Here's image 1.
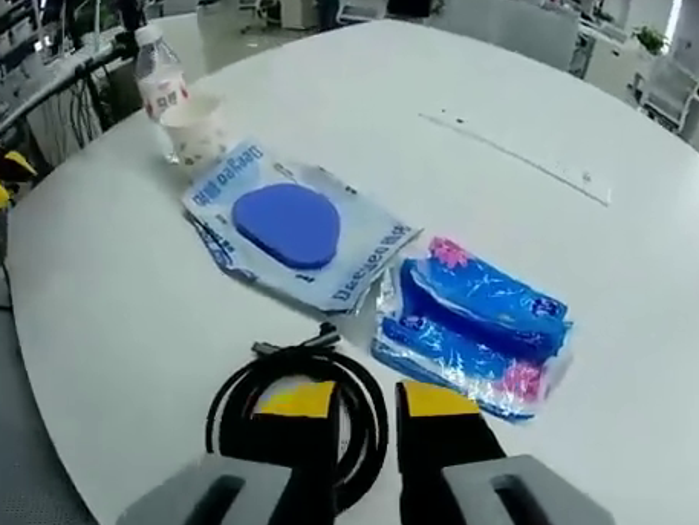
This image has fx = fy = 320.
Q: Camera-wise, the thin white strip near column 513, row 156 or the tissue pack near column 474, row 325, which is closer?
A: tissue pack
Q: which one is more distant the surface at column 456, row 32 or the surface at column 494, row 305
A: surface at column 456, row 32
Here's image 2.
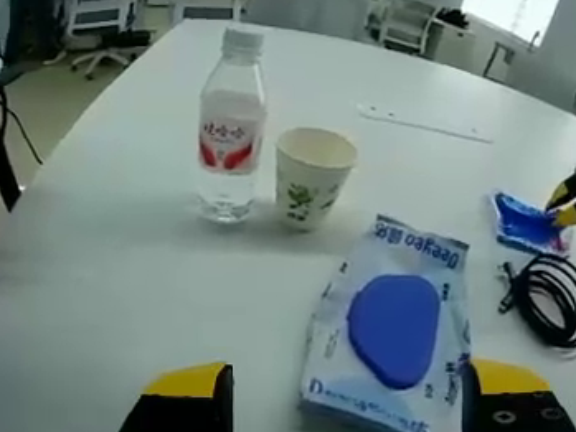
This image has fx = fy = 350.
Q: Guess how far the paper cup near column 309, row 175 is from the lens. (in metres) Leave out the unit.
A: 0.288
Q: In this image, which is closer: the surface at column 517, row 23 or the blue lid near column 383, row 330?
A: blue lid near column 383, row 330
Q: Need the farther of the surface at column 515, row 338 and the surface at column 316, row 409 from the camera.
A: surface at column 515, row 338
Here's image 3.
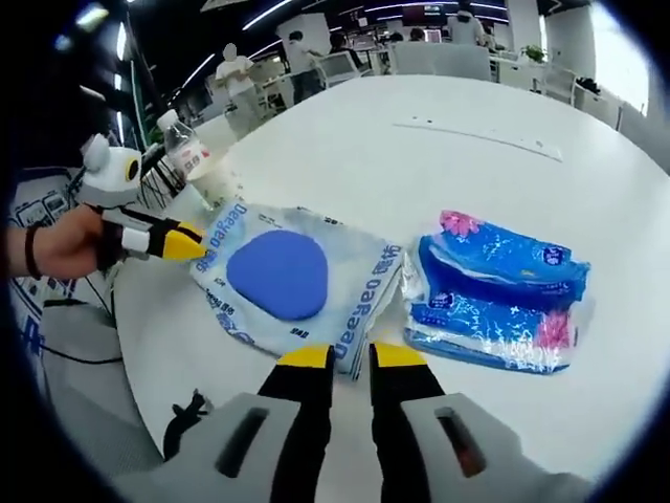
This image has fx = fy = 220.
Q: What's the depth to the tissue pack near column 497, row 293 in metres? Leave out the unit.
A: 0.113
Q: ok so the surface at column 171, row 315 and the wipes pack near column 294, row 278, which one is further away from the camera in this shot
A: surface at column 171, row 315
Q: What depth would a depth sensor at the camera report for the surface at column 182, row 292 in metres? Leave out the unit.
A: 0.212
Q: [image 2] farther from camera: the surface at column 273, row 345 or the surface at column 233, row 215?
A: surface at column 233, row 215
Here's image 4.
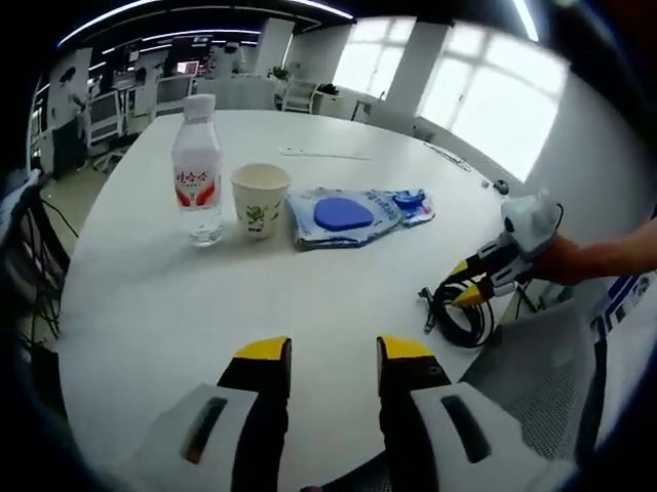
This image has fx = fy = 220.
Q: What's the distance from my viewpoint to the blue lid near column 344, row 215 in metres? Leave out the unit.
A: 0.348
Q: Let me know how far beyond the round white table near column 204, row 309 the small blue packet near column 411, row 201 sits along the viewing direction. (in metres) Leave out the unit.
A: 0.258
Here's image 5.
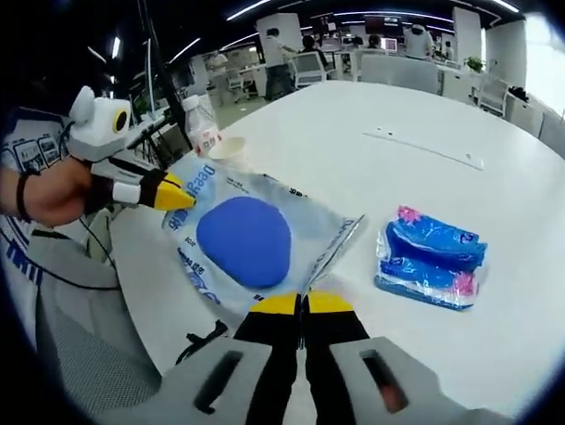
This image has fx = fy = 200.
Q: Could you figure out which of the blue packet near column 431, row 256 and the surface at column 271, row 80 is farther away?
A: surface at column 271, row 80
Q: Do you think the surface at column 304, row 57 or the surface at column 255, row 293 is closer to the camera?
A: surface at column 255, row 293
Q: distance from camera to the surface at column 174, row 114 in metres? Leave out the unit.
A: 0.542
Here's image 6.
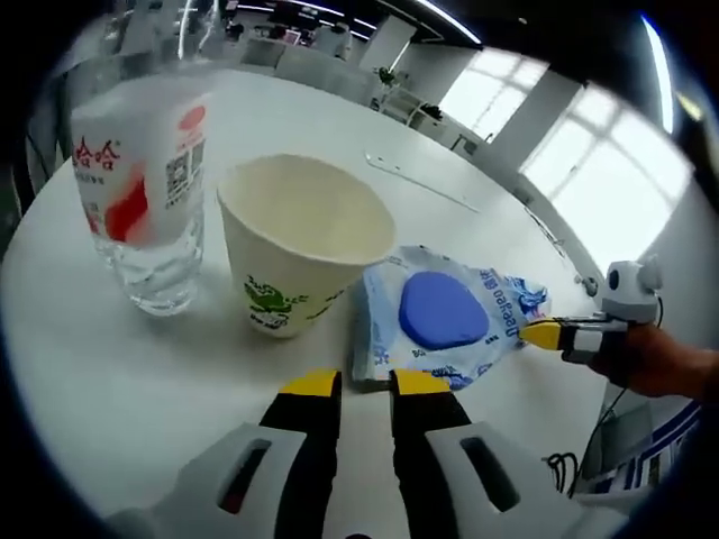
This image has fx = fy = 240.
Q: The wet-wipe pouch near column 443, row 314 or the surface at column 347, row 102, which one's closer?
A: wet-wipe pouch near column 443, row 314
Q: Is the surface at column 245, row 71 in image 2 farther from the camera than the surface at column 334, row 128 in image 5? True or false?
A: False
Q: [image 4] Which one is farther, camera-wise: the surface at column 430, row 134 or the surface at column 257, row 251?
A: surface at column 430, row 134
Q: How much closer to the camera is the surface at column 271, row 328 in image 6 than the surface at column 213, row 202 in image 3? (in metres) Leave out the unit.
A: 0.126
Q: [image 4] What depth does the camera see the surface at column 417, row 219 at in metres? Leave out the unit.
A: 0.426
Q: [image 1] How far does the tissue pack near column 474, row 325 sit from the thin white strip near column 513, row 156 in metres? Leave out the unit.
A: 0.264
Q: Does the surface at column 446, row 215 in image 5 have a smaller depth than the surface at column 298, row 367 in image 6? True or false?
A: False
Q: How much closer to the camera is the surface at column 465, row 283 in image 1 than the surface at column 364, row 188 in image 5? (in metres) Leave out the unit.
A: 0.046
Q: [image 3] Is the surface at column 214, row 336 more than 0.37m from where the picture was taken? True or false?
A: False
